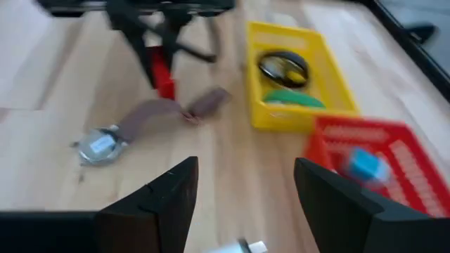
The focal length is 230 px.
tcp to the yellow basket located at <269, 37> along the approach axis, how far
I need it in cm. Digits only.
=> 24.6
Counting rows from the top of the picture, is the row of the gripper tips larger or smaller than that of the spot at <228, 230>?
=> smaller
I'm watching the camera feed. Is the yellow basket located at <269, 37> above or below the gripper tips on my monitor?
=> above
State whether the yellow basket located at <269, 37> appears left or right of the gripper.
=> right
